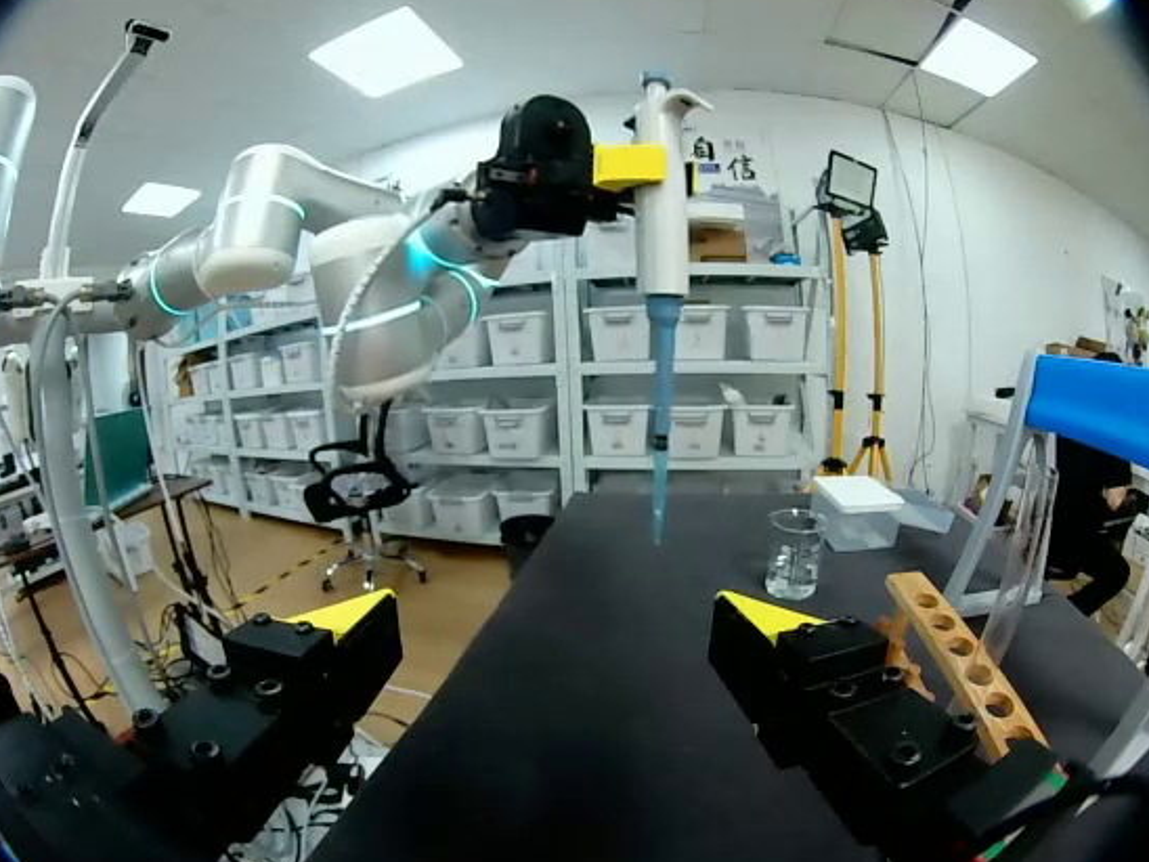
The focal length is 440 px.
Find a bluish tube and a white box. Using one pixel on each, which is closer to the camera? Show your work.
Bluish tube: at (663, 309), depth ≈ 23.2 cm
White box: at (518, 334), depth ≈ 194.2 cm
Depths: 23.2 < 194.2
Answer: bluish tube
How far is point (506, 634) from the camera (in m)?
0.392
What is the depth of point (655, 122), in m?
0.195
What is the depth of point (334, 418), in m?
2.281
